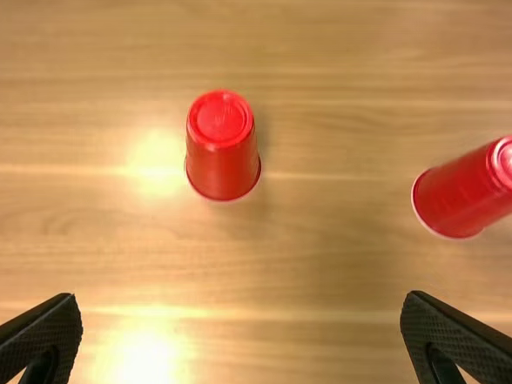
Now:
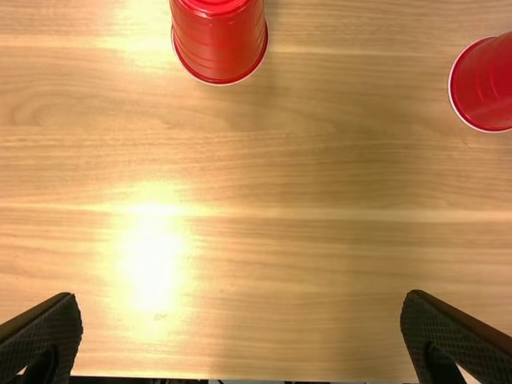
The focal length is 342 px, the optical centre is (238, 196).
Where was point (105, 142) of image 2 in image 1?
[122, 250]
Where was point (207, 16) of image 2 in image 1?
[214, 149]
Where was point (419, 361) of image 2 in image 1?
on the gripper
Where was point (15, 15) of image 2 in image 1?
[63, 151]
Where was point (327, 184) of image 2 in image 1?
[318, 287]
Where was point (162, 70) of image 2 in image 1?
[175, 192]
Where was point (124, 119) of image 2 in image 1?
[140, 231]
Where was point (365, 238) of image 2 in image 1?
[359, 340]
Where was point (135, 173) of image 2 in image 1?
[145, 278]
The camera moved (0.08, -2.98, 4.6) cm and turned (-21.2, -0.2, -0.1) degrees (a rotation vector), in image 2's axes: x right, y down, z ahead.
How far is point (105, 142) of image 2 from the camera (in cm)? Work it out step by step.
Match in image 1: (122, 250)
Lens distortion: small
With the camera's turn undone = (122, 250) rotated by (21.2, 0.2, 0.1) degrees = (122, 122)
Disparity in y = 122 - 142 = -20 px
Pixels from centre = 122 - 196 = -74 px
Depth = (focal length · move down - pixels from centre · move ahead) / disparity = (342 · (-2.98) - (-74) · 4.6) / (-20) = (-1019.16 - (-340.4)) / (-20) = -678.76 / (-20) = 33.9 cm
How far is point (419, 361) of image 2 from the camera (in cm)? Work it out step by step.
Match in image 1: it moves with the camera, so can't triangulate
Estimated depth ≈ 7.5 cm
